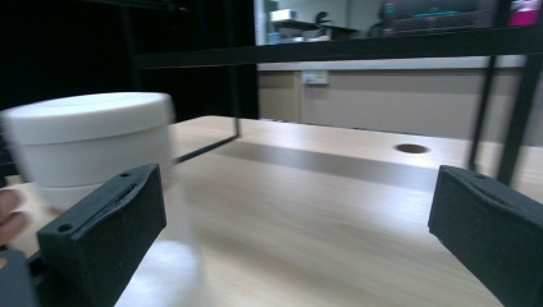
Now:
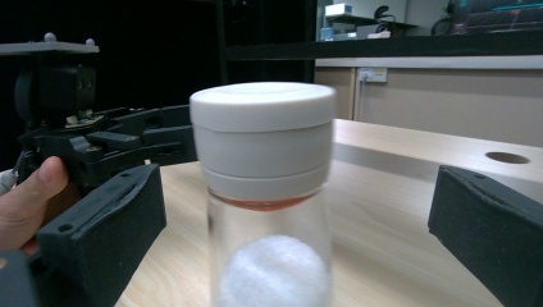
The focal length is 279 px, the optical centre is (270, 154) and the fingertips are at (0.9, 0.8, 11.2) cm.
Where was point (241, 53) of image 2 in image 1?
[149, 61]
